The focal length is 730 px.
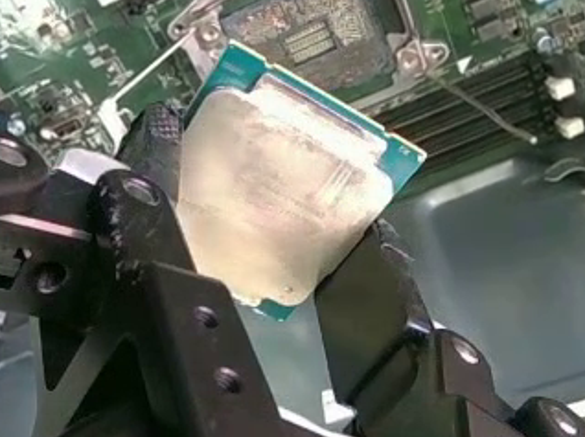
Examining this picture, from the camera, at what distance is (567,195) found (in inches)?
12.67

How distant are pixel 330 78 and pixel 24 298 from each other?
0.23m

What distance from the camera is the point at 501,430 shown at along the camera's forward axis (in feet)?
0.33

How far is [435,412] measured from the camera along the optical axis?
0.10 meters

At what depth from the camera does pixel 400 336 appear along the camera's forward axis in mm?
128

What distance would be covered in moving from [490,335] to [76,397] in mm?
207

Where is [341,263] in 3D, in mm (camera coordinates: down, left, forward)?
(10, -10, 156)

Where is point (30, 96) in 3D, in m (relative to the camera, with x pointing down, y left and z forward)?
(-0.054, 0.116, 0.314)

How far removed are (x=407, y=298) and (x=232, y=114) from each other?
46mm

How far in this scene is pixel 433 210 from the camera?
0.35 m

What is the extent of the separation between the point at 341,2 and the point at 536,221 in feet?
0.40

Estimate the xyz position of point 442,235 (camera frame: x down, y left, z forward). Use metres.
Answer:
(0.008, -0.065, 0.331)

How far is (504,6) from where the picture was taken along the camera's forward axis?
12.15 inches

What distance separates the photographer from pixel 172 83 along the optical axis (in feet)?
1.04

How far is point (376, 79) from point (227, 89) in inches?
7.74

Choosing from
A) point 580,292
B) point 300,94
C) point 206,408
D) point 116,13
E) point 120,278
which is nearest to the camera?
point 206,408

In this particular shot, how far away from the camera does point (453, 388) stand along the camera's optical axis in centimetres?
11.0

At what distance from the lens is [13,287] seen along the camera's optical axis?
3.97 inches

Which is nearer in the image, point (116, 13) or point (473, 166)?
point (116, 13)

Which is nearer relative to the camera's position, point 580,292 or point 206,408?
point 206,408

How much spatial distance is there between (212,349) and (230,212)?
0.222 ft

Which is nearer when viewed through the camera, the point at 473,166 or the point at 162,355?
the point at 162,355

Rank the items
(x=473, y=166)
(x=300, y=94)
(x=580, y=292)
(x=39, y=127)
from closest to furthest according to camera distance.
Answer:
(x=300, y=94)
(x=580, y=292)
(x=39, y=127)
(x=473, y=166)
